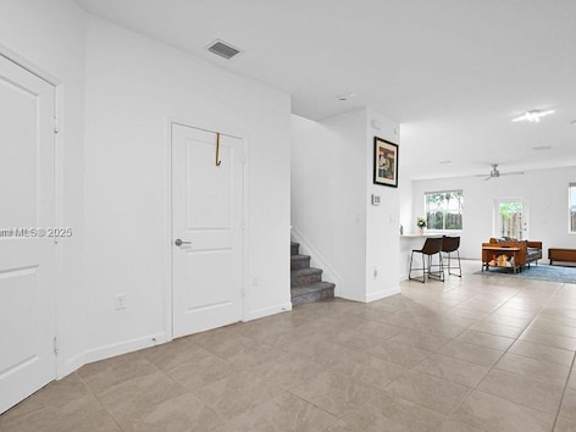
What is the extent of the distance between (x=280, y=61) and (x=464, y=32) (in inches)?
67.2

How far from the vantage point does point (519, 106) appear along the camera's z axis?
176 inches

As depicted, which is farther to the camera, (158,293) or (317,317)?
(317,317)

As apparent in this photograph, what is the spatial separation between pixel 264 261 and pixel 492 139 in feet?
17.5

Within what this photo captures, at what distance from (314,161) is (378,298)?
2352mm

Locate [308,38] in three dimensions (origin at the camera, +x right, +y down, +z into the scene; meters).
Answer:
(0.19, -1.59, 2.98)

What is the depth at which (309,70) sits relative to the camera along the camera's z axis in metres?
3.56

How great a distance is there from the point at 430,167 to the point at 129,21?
8610 millimetres

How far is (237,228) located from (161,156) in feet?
3.47

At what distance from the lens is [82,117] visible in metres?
2.65

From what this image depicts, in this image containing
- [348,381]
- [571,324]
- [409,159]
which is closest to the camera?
[348,381]

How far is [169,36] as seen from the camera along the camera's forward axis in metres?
3.00

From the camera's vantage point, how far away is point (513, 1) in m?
2.38

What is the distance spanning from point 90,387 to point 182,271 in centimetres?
118

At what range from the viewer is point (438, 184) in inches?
450

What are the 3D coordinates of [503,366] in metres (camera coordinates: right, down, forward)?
(1.68, 1.17, 2.37)

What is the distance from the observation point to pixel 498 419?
169 cm

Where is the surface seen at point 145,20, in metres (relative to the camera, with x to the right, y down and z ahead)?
(-1.15, -1.60, 2.79)

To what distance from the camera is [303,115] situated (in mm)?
4969

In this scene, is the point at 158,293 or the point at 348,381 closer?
the point at 348,381

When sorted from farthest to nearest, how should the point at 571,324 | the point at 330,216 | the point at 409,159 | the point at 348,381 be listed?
1. the point at 409,159
2. the point at 330,216
3. the point at 571,324
4. the point at 348,381

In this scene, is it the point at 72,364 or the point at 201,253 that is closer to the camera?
the point at 72,364

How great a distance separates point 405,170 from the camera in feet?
32.6
